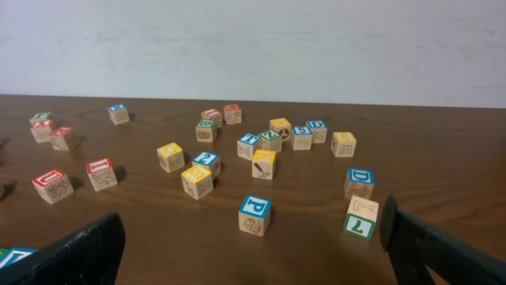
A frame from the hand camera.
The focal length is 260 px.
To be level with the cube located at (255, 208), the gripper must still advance 15.7 cm.
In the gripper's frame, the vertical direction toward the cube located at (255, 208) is down.
